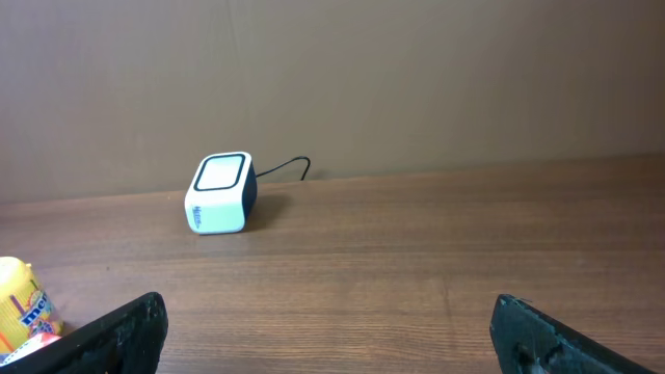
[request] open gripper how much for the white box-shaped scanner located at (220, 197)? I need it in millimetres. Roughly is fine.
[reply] Roughly 101 mm.
